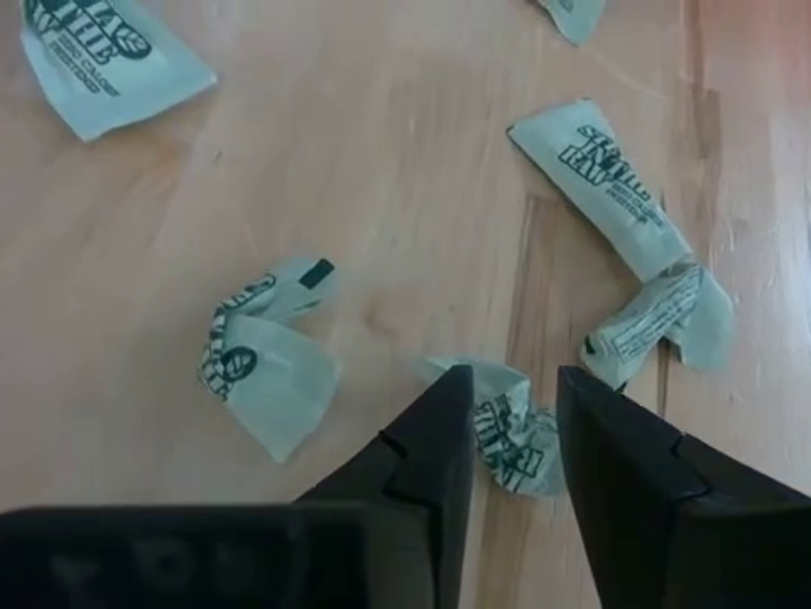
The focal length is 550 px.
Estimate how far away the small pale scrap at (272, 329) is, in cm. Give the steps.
True size: about 2.7 cm
Edge pixels: (238, 293), (333, 394)
Size in the image = sqrt((333 - 238)^2 + (394 - 293)^2) = 139 px
Distance from the camera = focal length * true size / size in the image = 550 * 2.7 / 139 = 10.7 cm
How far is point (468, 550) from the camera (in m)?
0.122
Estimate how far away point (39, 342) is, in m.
0.113
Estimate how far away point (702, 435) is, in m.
0.147
